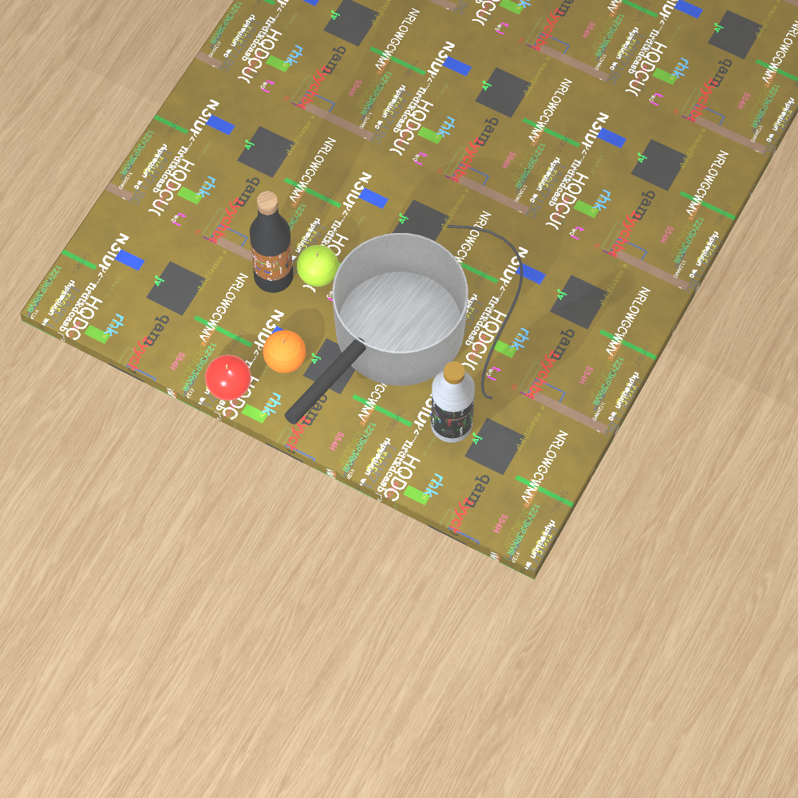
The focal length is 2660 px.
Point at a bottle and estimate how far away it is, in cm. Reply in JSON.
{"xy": [452, 403], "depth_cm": 382.0}
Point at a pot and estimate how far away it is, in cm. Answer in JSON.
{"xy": [394, 314], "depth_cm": 402.2}
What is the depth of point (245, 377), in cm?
392.4
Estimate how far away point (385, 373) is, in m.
3.94
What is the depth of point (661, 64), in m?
4.22
